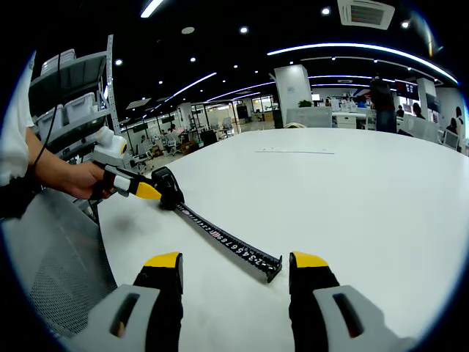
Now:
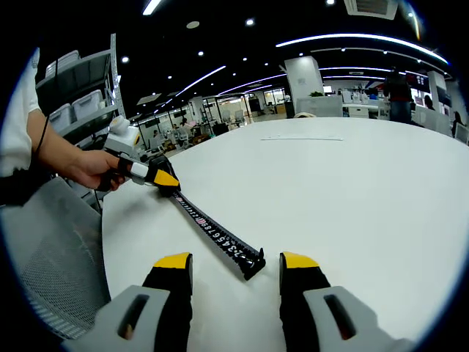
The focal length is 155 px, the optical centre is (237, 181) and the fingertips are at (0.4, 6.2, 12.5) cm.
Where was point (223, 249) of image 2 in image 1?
[244, 259]
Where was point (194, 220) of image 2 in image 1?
[208, 233]
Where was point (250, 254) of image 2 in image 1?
[270, 262]
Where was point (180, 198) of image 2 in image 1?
[187, 211]
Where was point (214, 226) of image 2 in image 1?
[230, 239]
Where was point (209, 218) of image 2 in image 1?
[223, 231]
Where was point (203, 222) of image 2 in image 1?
[218, 235]
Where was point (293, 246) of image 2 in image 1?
[301, 248]
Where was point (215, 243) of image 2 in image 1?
[235, 254]
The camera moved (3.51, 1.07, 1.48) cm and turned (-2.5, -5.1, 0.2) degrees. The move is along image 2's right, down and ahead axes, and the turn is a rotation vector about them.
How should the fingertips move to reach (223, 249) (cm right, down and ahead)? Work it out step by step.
Match in image 1: (244, 259)
Lens distortion: small
Without the rotation = (244, 259) rotated by (2.5, 5.1, -0.2) degrees = (258, 251)
Parallax in x = 258 − 223 = 35 px
Pixels from centre = 258 − 237 = 21 px
Depth = (focal length × move right − pixels from centre × move ahead) / parallax = (155 × 3.51 − 21 × 1.48) / 35 = (544.05 − 31.08) / 35 = 512.97 / 35 = 14.7 cm
Right of the camera ≈ -1.4 cm
Down from the camera ≈ 6.9 cm
From the fingertips = (right, down, depth) − fingertips = (-1.4, 6.9, 14.7) − (0.4, 6.2, 12.5) = (-1.8, 0.7, 2.2) cm
Between the fingers? no
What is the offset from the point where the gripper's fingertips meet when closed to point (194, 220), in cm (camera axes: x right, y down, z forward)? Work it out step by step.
Match in image 1: (208, 233)
Lens distortion: small
Without the rotation = (208, 233) rotated by (2.5, 5.1, -0.2) degrees = (223, 225)
Parallax in x = 223 − 194 = 29 px
Pixels from centre = 223 − 237 = -14 px
Depth = (focal length × move right − pixels from centre × move ahead) / parallax = (155 × 3.51 − (-14) × 1.48) / 29 = (544.05 − (-20.72)) / 29 = 564.77 / 29 = 19.5 cm
Right of the camera ≈ -5.6 cm
Down from the camera ≈ 5.1 cm
From the fingertips = (right, down, depth) − fingertips = (-5.6, 5.1, 19.5) − (0.4, 6.2, 12.5) = (-6.0, -1.1, 7.0) cm
Between the fingers? no
